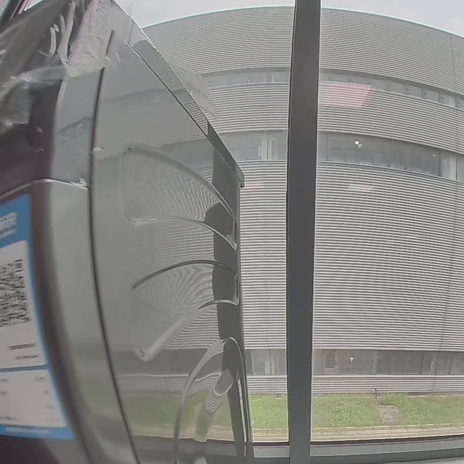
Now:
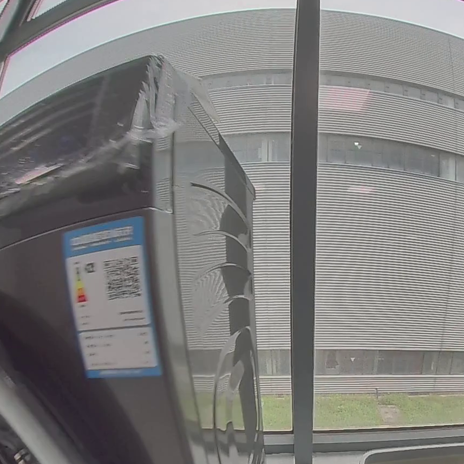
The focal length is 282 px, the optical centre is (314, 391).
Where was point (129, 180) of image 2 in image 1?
[19, 143]
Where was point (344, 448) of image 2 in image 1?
[344, 461]
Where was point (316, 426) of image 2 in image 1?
[314, 432]
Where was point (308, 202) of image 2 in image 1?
[307, 200]
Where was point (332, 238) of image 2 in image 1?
[331, 237]
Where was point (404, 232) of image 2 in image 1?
[411, 229]
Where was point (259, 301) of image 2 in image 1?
[255, 300]
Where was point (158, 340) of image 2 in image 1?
[63, 388]
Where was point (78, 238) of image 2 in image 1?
out of view
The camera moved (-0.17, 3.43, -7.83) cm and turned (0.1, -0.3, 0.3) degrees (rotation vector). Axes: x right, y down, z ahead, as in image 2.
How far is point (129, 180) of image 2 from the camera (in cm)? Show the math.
In image 1: (19, 143)
Lens distortion: too large to triangulate
Depth: about 12.9 cm
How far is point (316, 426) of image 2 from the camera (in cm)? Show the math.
In image 1: (314, 432)
Lens distortion: small
Without the rotation = (314, 432) rotated by (-0.1, 0.3, -0.3) degrees = (316, 432)
Parallax in y = 432 - 426 = 6 px, too small to triangulate
Depth: about 113.1 cm
